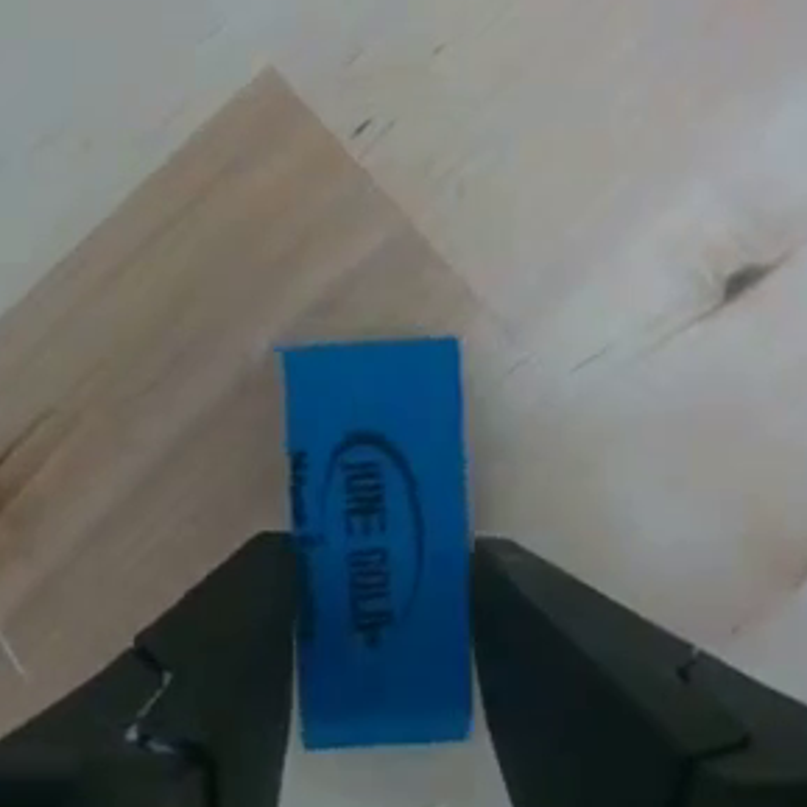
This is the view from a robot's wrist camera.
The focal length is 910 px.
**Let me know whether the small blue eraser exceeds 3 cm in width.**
no

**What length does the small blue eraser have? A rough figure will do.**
4 cm

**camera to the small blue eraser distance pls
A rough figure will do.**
9 cm

